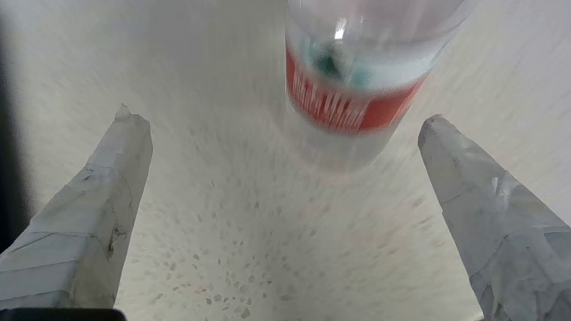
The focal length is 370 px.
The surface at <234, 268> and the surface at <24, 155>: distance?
approx. 0.157m
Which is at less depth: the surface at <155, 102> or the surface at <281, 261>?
the surface at <281, 261>
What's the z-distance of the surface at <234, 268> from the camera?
approx. 0.205m
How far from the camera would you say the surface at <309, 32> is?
approx. 0.119m
